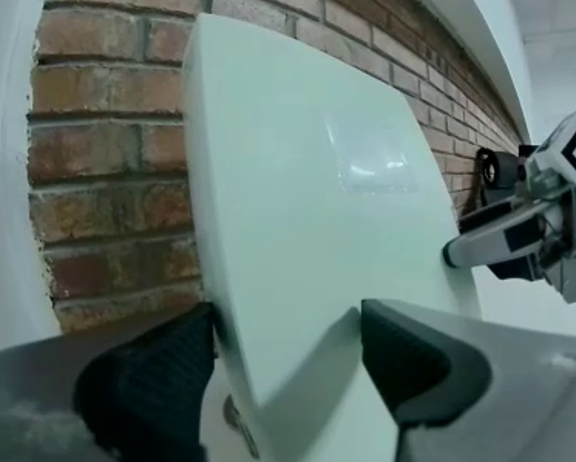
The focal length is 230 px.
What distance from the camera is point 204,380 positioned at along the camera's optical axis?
0.274 ft

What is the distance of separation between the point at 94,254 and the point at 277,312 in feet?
0.704

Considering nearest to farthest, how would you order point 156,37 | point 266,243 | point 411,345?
point 411,345 < point 266,243 < point 156,37

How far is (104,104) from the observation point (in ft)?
0.528

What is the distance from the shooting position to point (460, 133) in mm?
627

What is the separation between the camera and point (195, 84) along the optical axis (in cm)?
8.6

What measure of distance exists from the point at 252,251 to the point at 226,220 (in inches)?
0.56

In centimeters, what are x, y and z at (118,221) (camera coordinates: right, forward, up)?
(-16.5, 19.8, 0.3)

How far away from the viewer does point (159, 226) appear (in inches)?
8.76

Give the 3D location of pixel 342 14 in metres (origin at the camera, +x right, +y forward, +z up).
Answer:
(0.093, 0.275, 0.347)

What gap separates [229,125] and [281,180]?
0.031 m

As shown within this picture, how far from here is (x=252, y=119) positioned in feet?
0.295

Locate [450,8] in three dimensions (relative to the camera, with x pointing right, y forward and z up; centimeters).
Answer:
(41.3, 34.2, 52.3)

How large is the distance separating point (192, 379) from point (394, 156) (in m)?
0.148

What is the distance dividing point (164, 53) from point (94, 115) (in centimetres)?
9.3

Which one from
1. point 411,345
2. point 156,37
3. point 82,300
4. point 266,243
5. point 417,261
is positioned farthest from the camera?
point 82,300

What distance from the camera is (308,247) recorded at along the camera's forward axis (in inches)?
3.71

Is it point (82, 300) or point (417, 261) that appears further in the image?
point (82, 300)

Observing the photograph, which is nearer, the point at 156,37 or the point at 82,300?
the point at 156,37

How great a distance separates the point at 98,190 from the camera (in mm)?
181

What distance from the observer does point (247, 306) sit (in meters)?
0.079

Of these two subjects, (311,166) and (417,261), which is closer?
(311,166)

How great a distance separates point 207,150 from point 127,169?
167 mm
